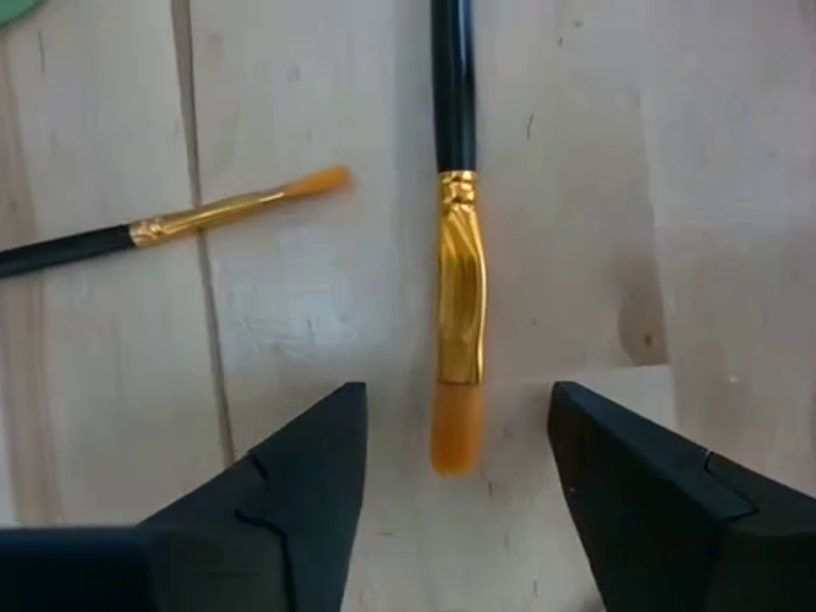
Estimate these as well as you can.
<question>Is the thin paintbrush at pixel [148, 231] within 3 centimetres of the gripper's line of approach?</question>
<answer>no</answer>
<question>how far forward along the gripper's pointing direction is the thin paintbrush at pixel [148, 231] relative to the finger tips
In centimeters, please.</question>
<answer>around 0.9 centimetres</answer>
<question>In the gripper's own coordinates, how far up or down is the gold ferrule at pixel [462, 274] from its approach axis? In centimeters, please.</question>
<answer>2.6 centimetres up</answer>
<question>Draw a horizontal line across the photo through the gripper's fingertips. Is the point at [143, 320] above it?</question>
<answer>yes</answer>
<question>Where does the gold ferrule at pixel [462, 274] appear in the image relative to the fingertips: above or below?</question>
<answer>above</answer>
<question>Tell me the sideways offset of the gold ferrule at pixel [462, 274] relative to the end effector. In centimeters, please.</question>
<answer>0.3 centimetres to the left</answer>
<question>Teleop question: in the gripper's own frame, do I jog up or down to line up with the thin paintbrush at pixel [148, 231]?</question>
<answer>up</answer>
